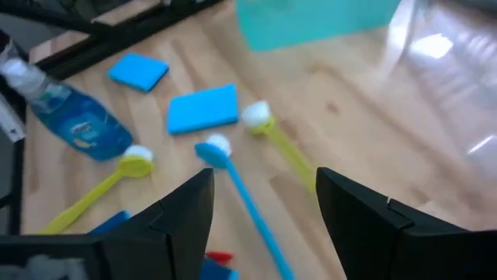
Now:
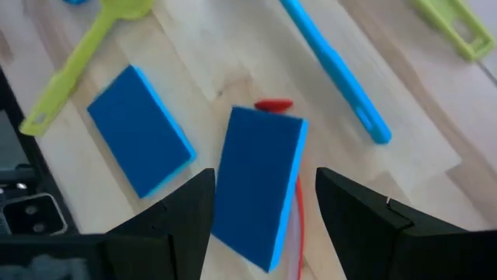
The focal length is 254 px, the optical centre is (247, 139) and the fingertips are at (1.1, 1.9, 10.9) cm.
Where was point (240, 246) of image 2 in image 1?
out of view
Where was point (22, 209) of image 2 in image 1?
out of view
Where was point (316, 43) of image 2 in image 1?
[252, 213]
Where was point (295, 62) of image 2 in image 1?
[239, 224]
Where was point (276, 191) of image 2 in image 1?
out of view
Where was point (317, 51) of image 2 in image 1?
[254, 218]
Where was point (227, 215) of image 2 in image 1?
out of view
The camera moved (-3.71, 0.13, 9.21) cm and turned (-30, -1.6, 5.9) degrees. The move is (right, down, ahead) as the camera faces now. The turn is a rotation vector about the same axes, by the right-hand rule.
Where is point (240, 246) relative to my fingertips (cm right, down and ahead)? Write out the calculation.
Match in image 1: out of view, so can't triangulate
Estimated depth ~ 18.5 cm
Right of the camera = (x - centre x) * depth / focal length = (240 - 247) * 18.5 / 254 = -0.5 cm
Down from the camera = (y - centre y) * depth / focal length = (246 - 139) * 18.5 / 254 = 7.8 cm
Offset = (right, down, depth) - fingertips = (-0.5, 7.8, 18.5) - (1.1, 1.9, 10.9) = (-1.6, 5.9, 7.6) cm
Is that point where the fingertips would close? no
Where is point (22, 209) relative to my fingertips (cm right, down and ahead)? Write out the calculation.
Match in image 1: out of view, so can't triangulate
Estimated depth ~ 22.3 cm
Right of the camera ~ -20.0 cm
Down from the camera ~ 6.2 cm
Offset = (right, down, depth) - fingertips = (-20.0, 6.2, 22.3) - (1.1, 1.9, 10.9) = (-21.1, 4.3, 11.4) cm
Is that point where the fingertips would close? no
